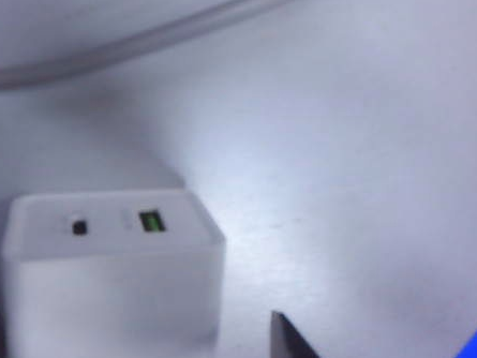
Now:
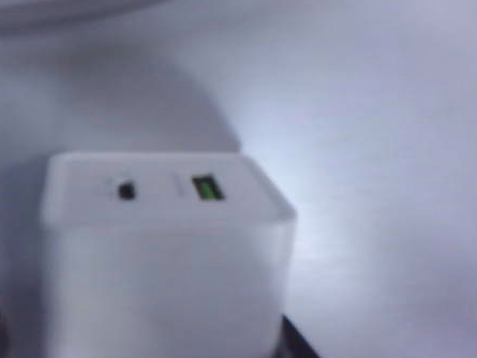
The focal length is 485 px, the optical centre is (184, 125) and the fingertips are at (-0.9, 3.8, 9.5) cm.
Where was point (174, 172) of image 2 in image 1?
[123, 208]
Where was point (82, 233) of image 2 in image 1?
[38, 266]
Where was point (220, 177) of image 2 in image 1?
[164, 211]
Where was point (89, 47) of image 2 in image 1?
[56, 102]
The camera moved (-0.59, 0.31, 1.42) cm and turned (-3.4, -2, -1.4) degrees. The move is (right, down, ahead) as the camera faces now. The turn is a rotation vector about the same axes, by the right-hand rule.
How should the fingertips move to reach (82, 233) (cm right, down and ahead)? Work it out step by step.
In image 1: (38, 266)
Lens distortion: too large to triangulate
Depth by eye ~ 7.6 cm
Right of the camera = (x - centre x) * depth / focal length = (82 - 184) * 7.6 / 485 = -1.6 cm
Down from the camera = (y - centre y) * depth / focal length = (233 - 125) * 7.6 / 485 = 1.7 cm
From the fingertips = (right, down, depth) - fingertips = (-1.6, 1.7, 7.6) - (-0.9, 3.8, 9.5) = (-0.7, -2.1, -1.9) cm
If I closed now, would that point be between the fingertips? no
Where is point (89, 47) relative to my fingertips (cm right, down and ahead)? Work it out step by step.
In image 1: (56, 102)
Lens distortion: small
Without the rotation = (56, 102) rotated by (3.4, 2, 1.4) degrees = (74, 70)
Disparity in y = 70 - 47 = 23 px
Pixels from centre = 70 - 125 = -55 px
Depth = (focal length * move down - pixels from centre * move ahead) / disparity = (485 * 0.31 - (-55) * 1.42) / 23 = (150.35 - (-78.1)) / 23 = 228.45 / 23 = 9.9 cm
Right of the camera = (x - centre x) * depth / focal length = (89 - 184) * 9.9 / 485 = -1.9 cm
Down from the camera = (y - centre y) * depth / focal length = (47 - 125) * 9.9 / 485 = -1.6 cm
From the fingertips = (right, down, depth) - fingertips = (-1.9, -1.6, 9.9) - (-0.9, 3.8, 9.5) = (-1.0, -5.4, 0.4) cm
If I closed now, would that point be between the fingertips? no
